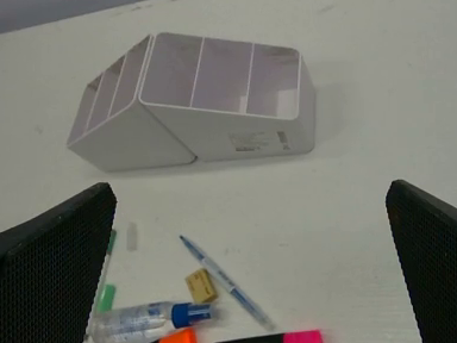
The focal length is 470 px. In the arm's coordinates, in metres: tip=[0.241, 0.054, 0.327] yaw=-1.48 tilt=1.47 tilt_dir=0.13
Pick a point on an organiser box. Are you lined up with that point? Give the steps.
Organiser box: at (235, 136)
Going straight down, the gripper lands at: (388, 340)
Error right in the image: about -0.124 m
Error up in the image: about 0.200 m
Image right, in the arm's axes = (cos(yaw), sin(yaw)) = (cos(-1.48), sin(-1.48)) = (0.091, -0.996)
Image up, in the arm's axes = (-sin(yaw), cos(yaw)) = (0.996, 0.091)
Move = error right * image right + error up * image up = -0.124 * (0.091, -0.996) + 0.200 * (0.996, 0.091) = (0.188, 0.142) m
Goal = tip + move = (0.241, 0.054) + (0.188, 0.142) = (0.429, 0.196) m
Length of the move = sqrt(0.188^2 + 0.142^2) = 0.236 m
Lined up (within 0.02 m)? 0.236 >= 0.02, so no
